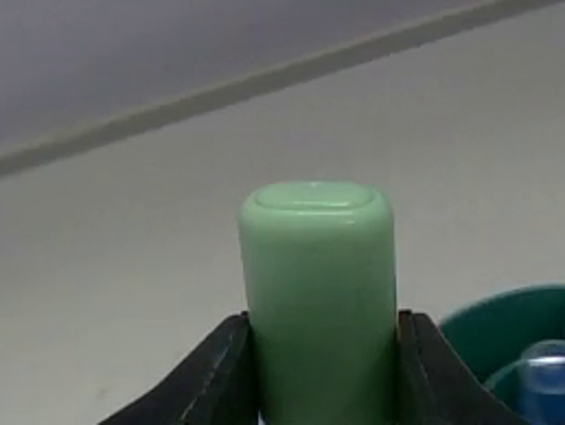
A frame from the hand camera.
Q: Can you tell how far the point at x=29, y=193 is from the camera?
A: 58.7 cm
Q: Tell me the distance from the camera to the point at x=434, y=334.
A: 13.2 cm
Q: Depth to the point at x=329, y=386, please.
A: 13.2 cm
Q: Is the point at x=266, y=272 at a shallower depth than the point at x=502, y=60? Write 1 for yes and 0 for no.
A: 1
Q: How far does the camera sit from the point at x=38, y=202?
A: 57.9 cm
